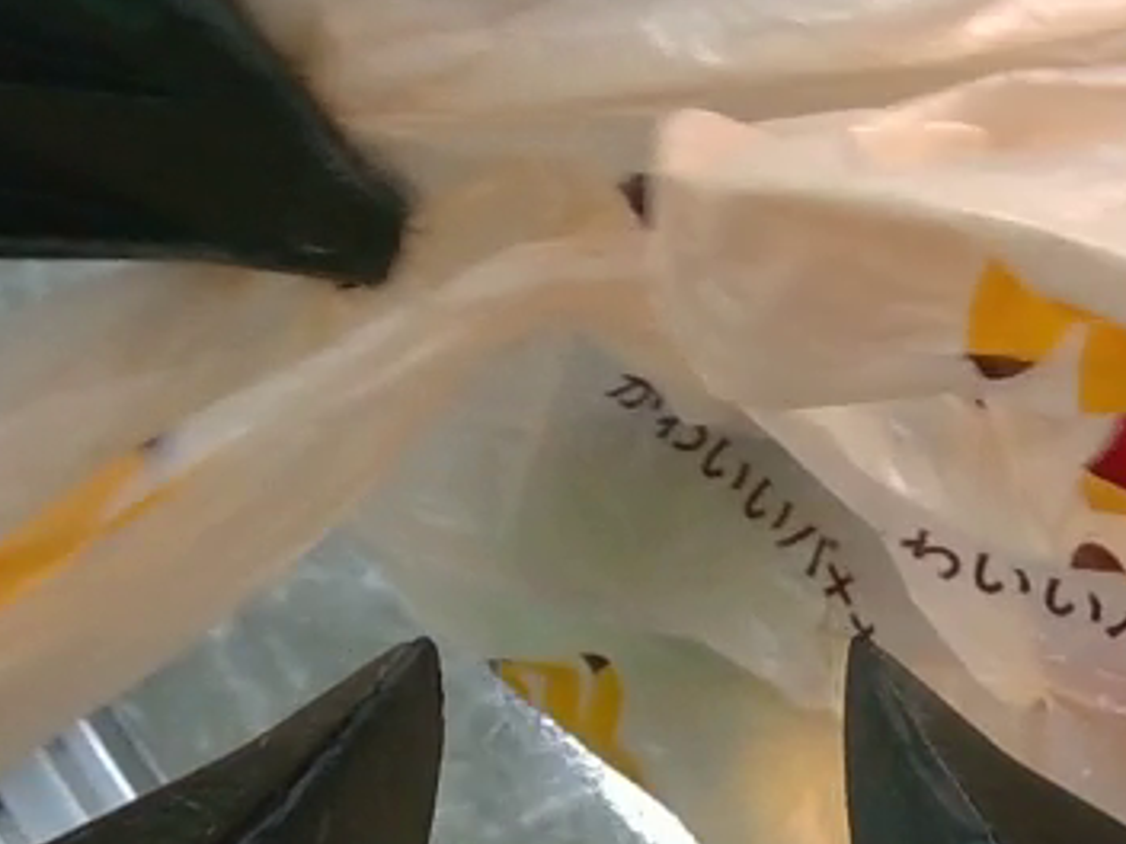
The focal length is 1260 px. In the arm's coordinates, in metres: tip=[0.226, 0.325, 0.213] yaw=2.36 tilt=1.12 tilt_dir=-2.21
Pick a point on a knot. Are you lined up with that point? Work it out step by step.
Knot: pixel (545, 228)
Where the gripper would land if it went straight down: (885, 752)
Error right in the picture: about -0.020 m
Error up in the picture: about 0.067 m
Picture right, in the arm's axes = (cos(yaw), sin(yaw)) = (cos(2.36), sin(2.36)) = (-0.710, 0.704)
Picture up, in the arm's axes = (-sin(yaw), cos(yaw)) = (-0.704, -0.710)
Move = error right * picture right + error up * picture up = -0.020 * (-0.710, 0.704) + 0.067 * (-0.704, -0.710) = (-0.033, -0.062) m
New position = tip + move = (0.226, 0.325) + (-0.033, -0.062) = (0.193, 0.263) m
Distance to move = sqrt((-0.033)^2 + (-0.062)^2) = 0.070 m
Lined up (within 0.02 m)? 0.070 >= 0.02, so no
